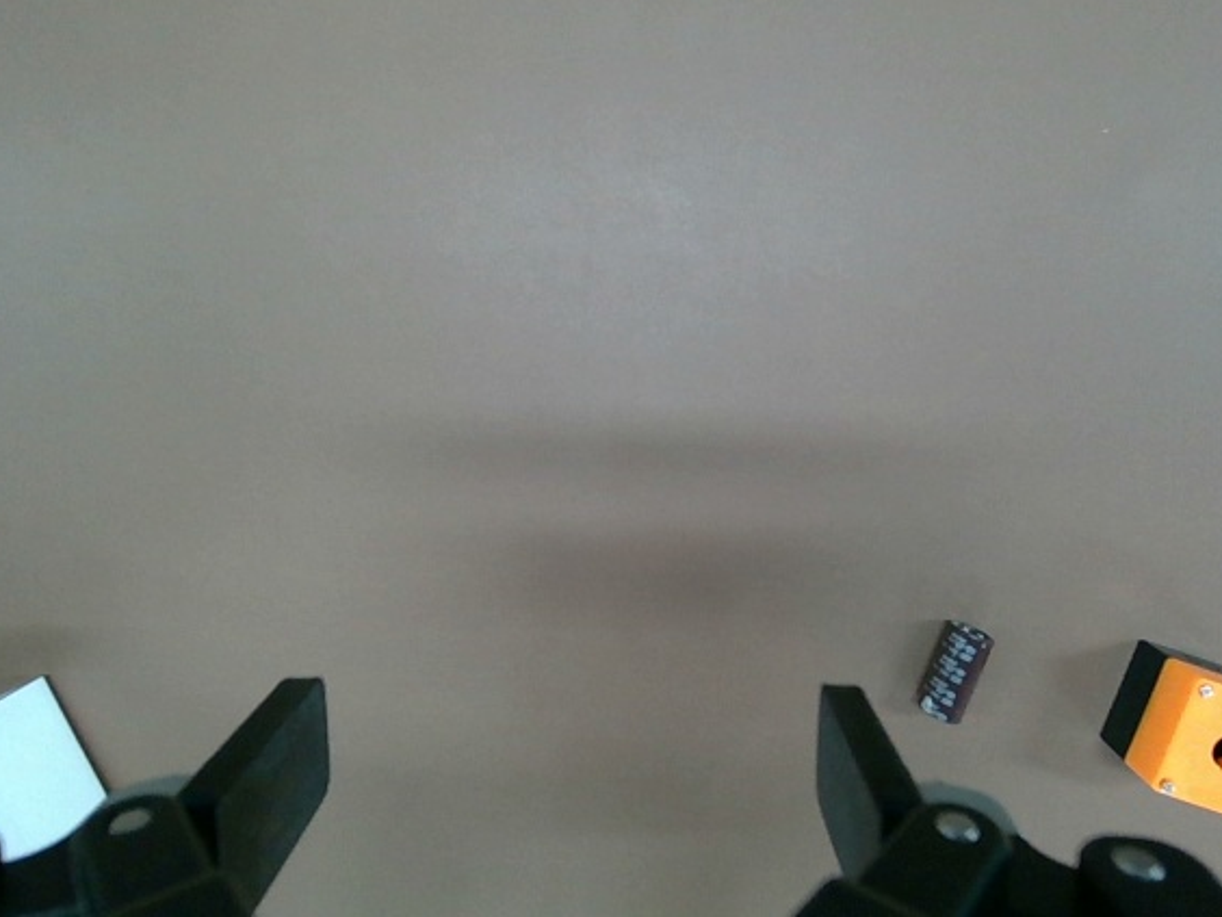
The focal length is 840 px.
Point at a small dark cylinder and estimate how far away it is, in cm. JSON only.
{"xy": [956, 668], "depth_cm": 55.3}
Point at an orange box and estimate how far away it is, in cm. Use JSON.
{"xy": [1210, 731], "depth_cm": 51.6}
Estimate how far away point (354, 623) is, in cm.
58.2
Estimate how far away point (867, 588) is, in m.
0.571
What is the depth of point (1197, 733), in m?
0.517
